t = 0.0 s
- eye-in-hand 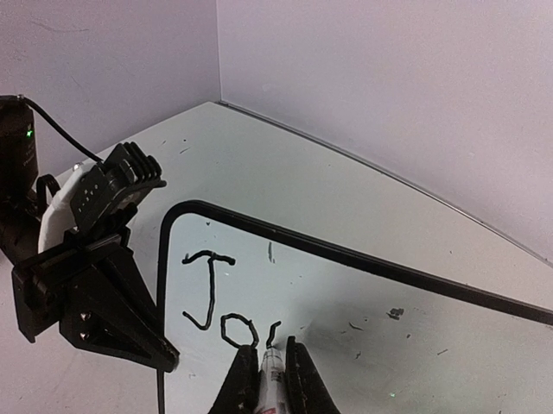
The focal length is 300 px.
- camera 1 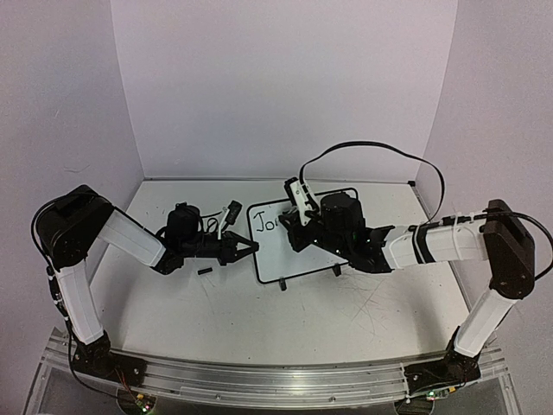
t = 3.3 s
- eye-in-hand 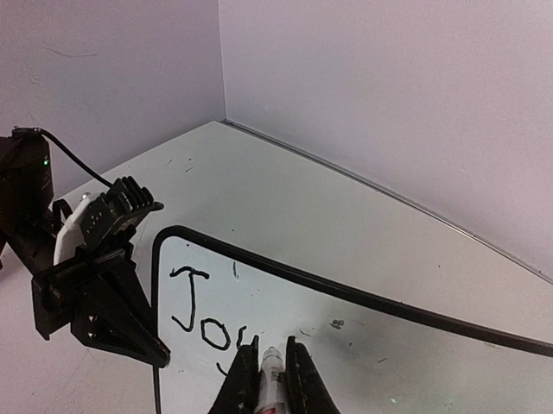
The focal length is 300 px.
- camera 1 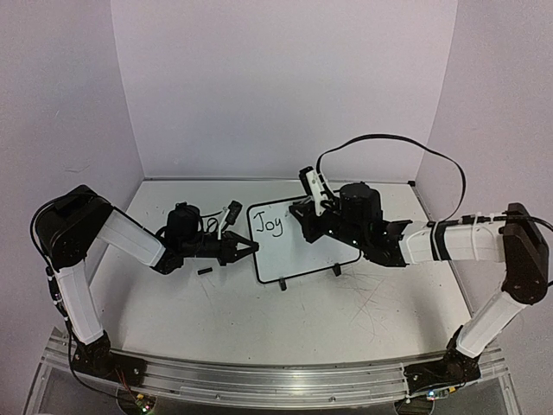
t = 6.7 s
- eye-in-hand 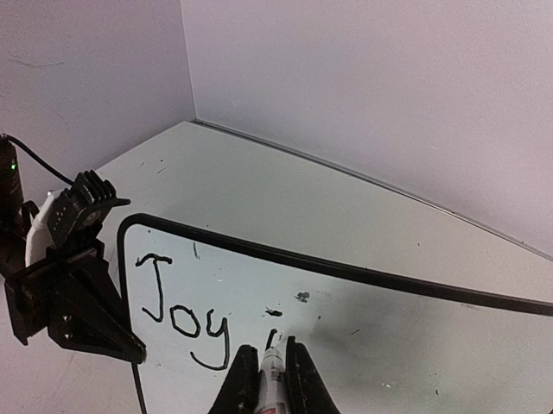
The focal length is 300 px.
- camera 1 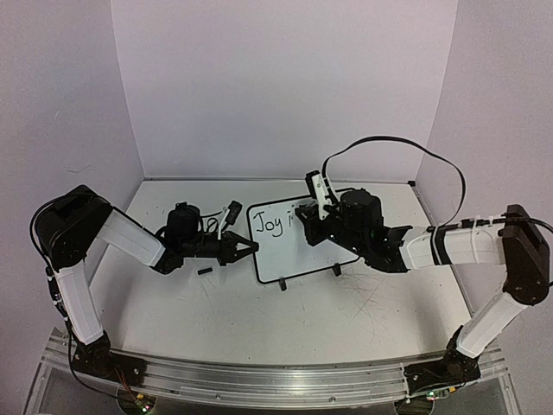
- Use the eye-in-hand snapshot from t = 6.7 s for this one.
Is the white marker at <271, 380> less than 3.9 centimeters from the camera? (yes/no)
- No.
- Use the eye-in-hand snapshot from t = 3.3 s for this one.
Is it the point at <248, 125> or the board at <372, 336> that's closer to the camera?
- The board at <372, 336>.
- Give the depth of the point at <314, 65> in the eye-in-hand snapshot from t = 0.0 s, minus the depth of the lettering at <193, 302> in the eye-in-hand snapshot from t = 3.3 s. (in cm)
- 36.9 centimeters.
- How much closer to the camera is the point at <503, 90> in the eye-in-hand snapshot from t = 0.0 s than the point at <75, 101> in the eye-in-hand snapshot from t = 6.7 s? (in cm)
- 18.5 centimeters.
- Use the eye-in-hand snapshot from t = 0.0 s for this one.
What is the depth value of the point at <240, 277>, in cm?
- 13.0 centimeters.
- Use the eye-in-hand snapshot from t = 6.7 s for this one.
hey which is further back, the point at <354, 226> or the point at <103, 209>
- The point at <354, 226>.
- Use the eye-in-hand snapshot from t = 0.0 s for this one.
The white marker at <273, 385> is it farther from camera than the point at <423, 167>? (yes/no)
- No.
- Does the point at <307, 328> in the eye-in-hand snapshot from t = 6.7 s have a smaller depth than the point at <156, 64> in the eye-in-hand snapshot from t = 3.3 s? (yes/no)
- Yes.
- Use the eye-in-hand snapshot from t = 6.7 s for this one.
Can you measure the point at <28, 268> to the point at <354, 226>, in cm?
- 41.2 centimeters.
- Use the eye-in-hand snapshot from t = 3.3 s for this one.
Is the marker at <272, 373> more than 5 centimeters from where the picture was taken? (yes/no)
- Yes.
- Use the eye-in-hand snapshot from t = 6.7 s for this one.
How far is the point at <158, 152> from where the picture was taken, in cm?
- 64.0 centimeters.
